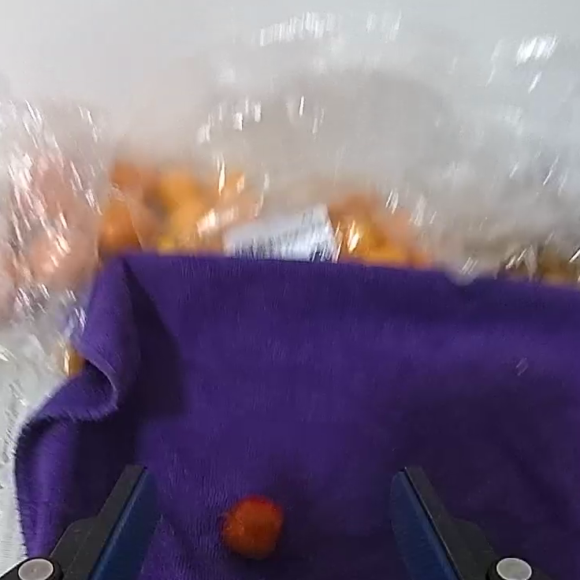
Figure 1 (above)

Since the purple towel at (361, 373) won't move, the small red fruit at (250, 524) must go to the right in the image to meet it.
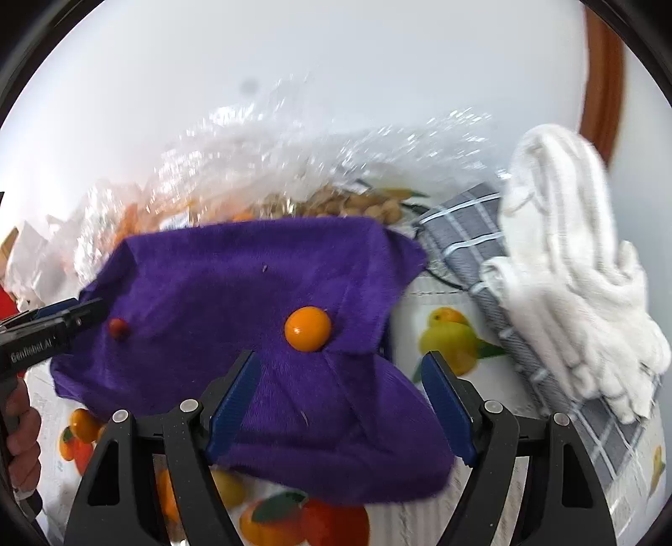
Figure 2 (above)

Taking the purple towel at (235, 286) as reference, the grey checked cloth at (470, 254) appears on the right side in the photo.
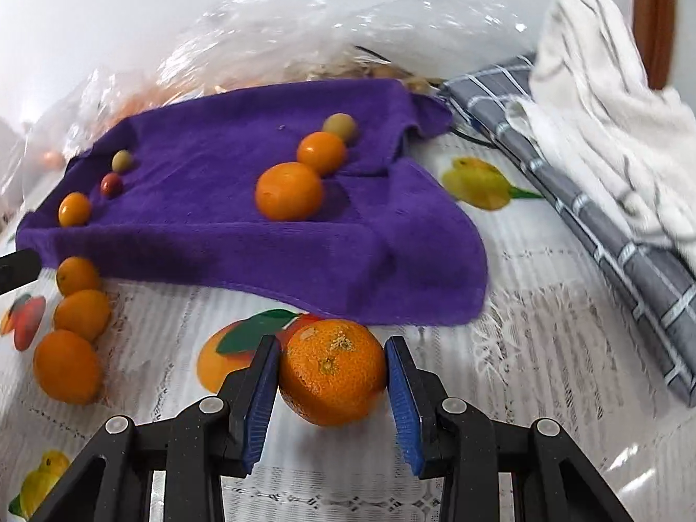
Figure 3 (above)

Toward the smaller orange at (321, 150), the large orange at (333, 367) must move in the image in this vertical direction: up.
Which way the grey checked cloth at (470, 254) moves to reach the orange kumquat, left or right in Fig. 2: left.
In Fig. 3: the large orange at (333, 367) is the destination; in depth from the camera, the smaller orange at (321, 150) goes closer
